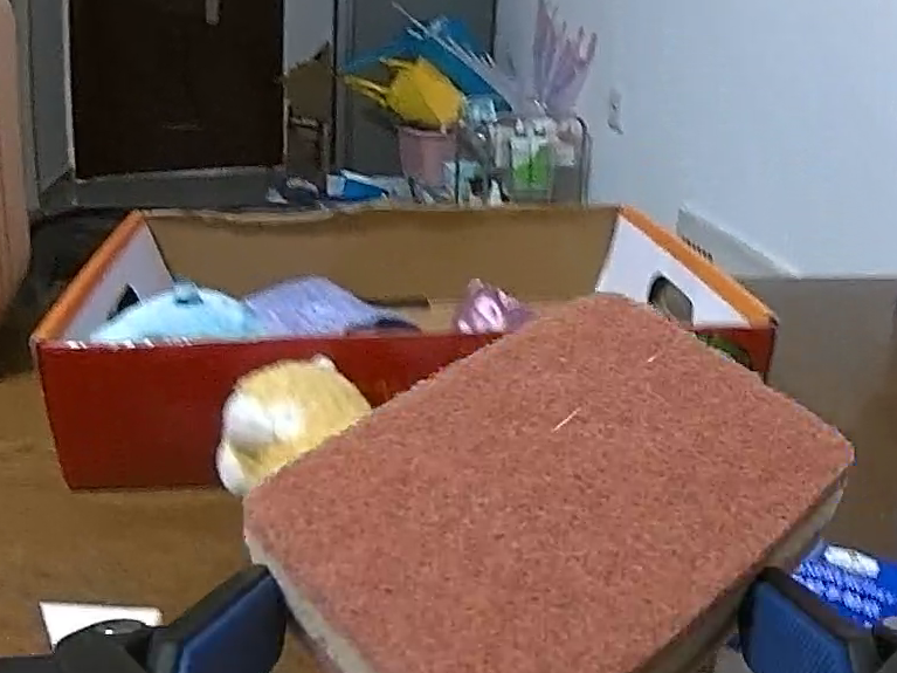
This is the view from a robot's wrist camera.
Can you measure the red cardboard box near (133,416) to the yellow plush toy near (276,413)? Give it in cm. 9.1
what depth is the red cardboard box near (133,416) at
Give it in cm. 33.9
